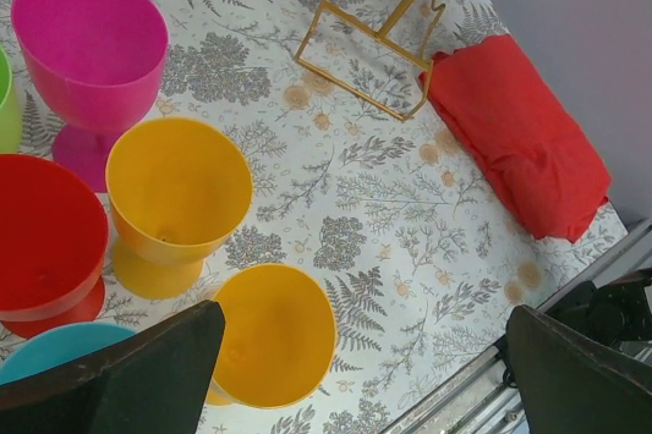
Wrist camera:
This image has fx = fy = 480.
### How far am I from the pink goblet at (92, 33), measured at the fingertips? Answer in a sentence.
The fingertips are 31.4cm from the pink goblet at (92, 33).

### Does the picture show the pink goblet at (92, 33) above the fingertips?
Yes.

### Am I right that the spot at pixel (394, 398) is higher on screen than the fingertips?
No.

